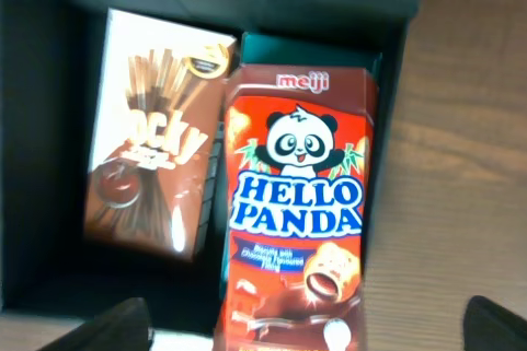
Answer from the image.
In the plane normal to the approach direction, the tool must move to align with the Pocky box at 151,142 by 9.3 cm left and 1.0 cm up.
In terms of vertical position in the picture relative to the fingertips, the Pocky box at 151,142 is further up.
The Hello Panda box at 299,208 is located 9.0 cm from the end effector's fingertips.
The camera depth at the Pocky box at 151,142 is 21.8 cm.
